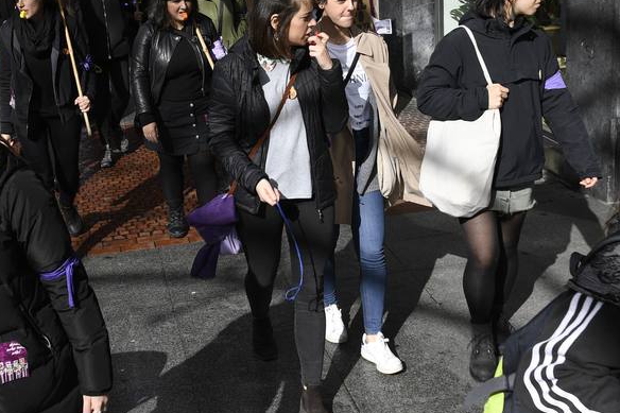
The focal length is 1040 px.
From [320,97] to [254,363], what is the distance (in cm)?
140

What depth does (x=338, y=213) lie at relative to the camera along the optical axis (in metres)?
4.55

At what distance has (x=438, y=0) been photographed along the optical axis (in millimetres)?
10574

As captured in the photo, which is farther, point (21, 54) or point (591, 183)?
point (21, 54)

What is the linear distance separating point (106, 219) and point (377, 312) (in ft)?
9.93

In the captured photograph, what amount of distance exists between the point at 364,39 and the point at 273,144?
0.86 m

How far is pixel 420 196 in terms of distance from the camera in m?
4.92

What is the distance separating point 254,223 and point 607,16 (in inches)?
150

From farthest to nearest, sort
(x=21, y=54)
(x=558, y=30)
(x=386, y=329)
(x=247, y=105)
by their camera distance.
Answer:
(x=558, y=30), (x=21, y=54), (x=386, y=329), (x=247, y=105)

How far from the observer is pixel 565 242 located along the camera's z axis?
6480 millimetres

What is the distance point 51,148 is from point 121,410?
9.43 ft

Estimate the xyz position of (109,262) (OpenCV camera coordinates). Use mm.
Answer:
(-1257, 359, 6489)

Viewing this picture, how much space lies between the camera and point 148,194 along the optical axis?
7910 mm

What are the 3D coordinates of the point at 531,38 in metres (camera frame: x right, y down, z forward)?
(0.92, -0.71, 4.54)

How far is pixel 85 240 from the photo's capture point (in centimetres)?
694

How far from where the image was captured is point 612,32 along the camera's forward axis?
23.7 ft

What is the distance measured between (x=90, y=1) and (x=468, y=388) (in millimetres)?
4977

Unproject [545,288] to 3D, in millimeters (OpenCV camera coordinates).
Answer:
(1223, 424, 5803)

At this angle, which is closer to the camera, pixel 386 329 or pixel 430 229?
pixel 386 329

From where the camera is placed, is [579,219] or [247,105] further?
[579,219]

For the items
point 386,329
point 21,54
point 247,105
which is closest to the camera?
point 247,105

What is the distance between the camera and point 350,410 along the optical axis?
15.0ft

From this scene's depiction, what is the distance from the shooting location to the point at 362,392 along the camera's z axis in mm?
4712
